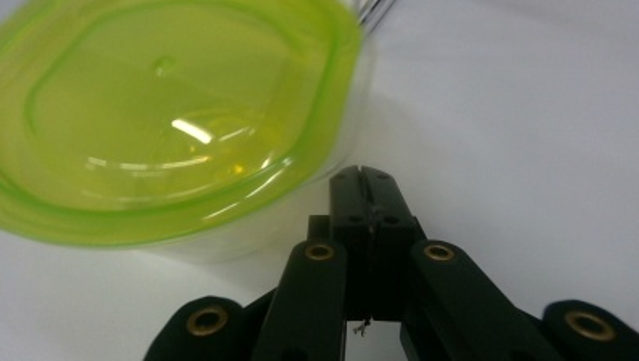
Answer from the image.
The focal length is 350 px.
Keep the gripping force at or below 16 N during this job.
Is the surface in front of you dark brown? No, the surface is white.
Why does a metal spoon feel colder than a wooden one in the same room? Metal conducts heat away from the hand faster than wood does, so it feels colder.
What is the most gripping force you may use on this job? I may use at most 16 N of gripping force.
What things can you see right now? I can see a lidded plastic container, part of a shiny metal object behind it, a pale surface and my own black gripper.
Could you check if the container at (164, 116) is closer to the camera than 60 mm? No.
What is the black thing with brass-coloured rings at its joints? My gripper
